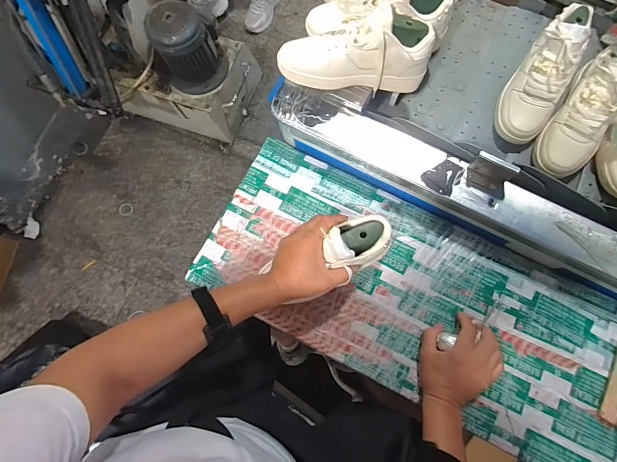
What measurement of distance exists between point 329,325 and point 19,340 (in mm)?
1348

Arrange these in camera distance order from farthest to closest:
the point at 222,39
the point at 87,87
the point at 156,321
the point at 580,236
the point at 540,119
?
the point at 222,39 → the point at 87,87 → the point at 540,119 → the point at 580,236 → the point at 156,321

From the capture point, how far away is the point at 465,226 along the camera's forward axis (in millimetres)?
607

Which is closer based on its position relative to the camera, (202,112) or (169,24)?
(169,24)

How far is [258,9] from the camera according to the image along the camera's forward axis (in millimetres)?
1490

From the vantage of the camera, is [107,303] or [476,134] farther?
[107,303]

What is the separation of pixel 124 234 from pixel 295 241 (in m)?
1.11

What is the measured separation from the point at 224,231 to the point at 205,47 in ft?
2.48

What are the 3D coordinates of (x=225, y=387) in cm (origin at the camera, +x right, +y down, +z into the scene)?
(-12.9, 24.8, 55.9)

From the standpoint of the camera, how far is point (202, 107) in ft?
3.92

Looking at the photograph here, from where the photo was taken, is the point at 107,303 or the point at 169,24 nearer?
the point at 169,24

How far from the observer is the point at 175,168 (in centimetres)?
146.2

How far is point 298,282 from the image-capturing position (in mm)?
508

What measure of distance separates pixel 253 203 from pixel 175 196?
0.88m

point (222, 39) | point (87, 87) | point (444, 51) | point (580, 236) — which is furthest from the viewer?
point (222, 39)

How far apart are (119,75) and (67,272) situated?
2.542ft

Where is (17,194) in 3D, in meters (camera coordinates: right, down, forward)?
(-1.094, -0.143, 1.374)

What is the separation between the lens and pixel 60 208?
4.742 ft

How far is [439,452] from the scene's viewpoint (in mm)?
485

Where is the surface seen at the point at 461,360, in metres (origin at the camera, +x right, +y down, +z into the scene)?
(0.239, 0.200, 0.511)

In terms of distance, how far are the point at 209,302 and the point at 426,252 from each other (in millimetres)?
385

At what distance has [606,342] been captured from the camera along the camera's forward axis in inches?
21.65

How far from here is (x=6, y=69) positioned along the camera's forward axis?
1151 mm
